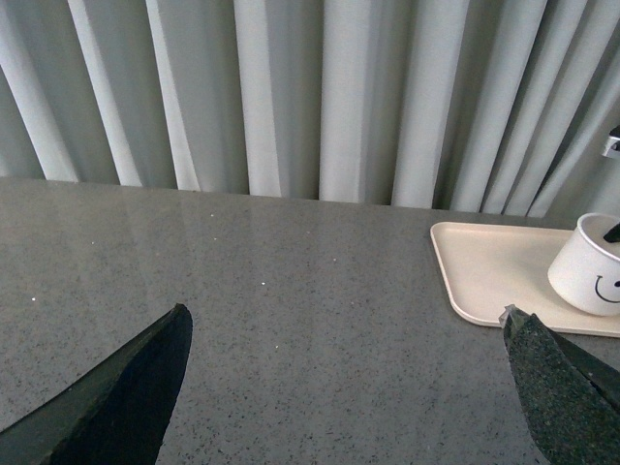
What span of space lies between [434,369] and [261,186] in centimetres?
44.2

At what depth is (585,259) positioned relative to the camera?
406 millimetres

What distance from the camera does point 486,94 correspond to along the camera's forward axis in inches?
21.95

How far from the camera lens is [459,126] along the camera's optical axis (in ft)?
2.040

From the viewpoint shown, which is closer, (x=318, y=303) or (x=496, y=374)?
(x=496, y=374)

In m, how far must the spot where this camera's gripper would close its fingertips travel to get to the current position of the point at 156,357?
0.046

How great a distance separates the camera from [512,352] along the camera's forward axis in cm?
9.5

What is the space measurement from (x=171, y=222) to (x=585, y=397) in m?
0.613

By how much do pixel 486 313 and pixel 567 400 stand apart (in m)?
0.405

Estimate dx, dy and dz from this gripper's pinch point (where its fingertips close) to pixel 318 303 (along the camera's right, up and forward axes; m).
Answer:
(0.002, -0.056, 0.355)

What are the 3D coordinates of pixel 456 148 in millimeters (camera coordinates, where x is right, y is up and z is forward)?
(246, 149, 641)

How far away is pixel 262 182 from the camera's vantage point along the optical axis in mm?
692

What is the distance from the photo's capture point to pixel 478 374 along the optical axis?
0.374 metres

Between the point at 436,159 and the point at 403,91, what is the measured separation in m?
0.120

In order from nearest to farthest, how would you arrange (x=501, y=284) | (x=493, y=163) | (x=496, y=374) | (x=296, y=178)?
1. (x=496, y=374)
2. (x=501, y=284)
3. (x=493, y=163)
4. (x=296, y=178)

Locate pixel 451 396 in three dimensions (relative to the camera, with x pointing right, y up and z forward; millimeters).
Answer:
(131, -145, 352)

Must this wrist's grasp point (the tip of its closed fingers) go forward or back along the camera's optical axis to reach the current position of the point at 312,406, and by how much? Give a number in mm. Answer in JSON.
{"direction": "forward", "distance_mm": 239}

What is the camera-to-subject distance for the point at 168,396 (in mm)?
87

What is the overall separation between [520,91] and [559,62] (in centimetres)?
5.6

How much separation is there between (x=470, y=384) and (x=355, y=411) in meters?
0.116

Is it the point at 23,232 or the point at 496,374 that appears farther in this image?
the point at 23,232

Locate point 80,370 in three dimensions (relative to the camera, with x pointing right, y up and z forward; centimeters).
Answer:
(-22.0, -12.7, 36.9)

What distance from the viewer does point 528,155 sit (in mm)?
599

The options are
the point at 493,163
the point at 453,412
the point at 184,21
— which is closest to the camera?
the point at 453,412

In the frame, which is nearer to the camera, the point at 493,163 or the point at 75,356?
the point at 75,356

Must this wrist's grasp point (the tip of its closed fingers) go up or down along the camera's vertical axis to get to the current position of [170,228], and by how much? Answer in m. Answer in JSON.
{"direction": "up", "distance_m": 0.037}

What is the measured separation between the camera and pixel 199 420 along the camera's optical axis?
0.326 metres
